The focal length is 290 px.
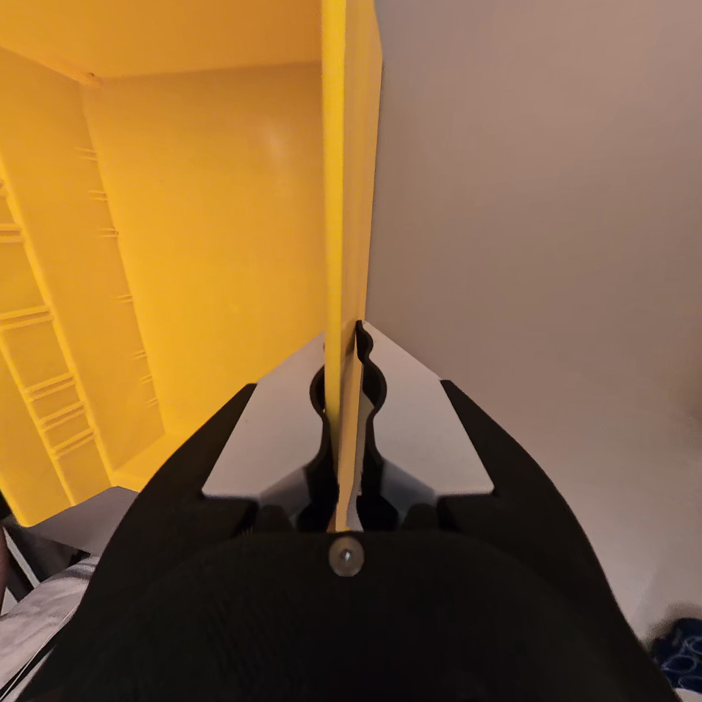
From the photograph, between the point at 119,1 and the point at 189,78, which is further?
the point at 189,78

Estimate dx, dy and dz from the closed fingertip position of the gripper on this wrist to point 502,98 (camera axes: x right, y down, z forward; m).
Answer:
(0.069, -0.098, -0.023)

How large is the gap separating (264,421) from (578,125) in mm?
175

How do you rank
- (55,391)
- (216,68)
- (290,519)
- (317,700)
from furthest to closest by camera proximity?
(55,391) → (216,68) → (290,519) → (317,700)

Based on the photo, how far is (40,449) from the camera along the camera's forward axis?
187mm

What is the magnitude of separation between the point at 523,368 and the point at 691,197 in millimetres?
99

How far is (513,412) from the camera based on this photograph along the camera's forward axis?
7.14 inches

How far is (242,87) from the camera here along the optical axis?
0.493ft

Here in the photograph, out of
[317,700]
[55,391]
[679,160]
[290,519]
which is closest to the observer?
[317,700]

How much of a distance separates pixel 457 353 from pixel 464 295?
3.5cm

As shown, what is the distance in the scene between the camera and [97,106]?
169 millimetres

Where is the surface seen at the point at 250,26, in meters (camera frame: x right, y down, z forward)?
(-0.044, -0.141, 0.128)

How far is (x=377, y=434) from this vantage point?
7.7 centimetres

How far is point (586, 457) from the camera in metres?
0.179

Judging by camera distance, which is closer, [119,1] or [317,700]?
[317,700]

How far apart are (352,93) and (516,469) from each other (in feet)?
0.347

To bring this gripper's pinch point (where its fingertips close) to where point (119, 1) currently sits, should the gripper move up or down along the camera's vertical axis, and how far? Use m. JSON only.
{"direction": "up", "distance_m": 0.136}

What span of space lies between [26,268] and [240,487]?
0.662 feet

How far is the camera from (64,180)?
17.2 centimetres

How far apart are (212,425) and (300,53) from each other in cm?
16.7

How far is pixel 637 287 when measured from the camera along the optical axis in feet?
0.466

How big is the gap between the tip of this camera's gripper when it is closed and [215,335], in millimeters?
114

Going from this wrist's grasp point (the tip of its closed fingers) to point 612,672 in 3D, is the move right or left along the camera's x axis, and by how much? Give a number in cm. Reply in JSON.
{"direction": "right", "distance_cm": 3.6}

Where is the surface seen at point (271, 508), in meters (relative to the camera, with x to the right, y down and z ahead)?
(-0.016, 0.032, 0.061)

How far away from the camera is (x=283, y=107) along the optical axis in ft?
0.490

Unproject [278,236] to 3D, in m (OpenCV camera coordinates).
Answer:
(-0.043, -0.069, 0.176)

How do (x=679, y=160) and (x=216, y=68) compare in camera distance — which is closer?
(x=679, y=160)
